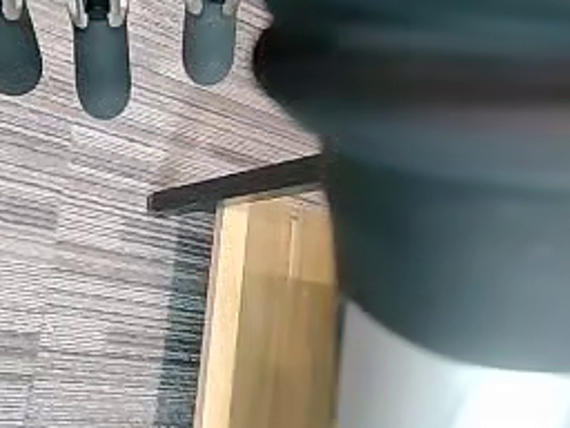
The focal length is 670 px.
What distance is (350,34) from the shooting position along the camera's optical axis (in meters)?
0.073

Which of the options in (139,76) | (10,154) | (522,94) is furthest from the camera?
(139,76)

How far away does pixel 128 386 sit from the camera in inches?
25.91

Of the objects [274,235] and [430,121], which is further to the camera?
[274,235]

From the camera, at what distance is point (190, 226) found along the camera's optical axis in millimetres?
729

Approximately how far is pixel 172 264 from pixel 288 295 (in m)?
0.150

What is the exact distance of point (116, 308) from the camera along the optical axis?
0.657 m

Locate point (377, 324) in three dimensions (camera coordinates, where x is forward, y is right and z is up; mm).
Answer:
(90, 11, -14)

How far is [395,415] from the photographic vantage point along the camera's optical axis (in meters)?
0.094

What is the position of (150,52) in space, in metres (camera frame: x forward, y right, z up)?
(0.711, -0.145, 0.176)

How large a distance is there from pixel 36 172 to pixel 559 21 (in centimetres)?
59.7

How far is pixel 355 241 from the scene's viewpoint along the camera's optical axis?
0.283ft

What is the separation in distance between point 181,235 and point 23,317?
0.653 ft

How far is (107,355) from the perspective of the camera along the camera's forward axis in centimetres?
64.6

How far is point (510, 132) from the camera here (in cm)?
7.2

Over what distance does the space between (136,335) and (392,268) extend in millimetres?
620

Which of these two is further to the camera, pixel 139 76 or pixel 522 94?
pixel 139 76

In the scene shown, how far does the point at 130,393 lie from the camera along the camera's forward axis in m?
0.660

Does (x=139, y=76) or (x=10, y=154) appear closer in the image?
(x=10, y=154)

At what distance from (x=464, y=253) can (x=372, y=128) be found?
1.8 cm

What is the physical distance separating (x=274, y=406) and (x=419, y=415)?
536mm

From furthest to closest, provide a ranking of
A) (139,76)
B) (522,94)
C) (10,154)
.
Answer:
(139,76) → (10,154) → (522,94)

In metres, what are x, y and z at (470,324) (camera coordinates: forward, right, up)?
(0.085, 0.021, -0.013)
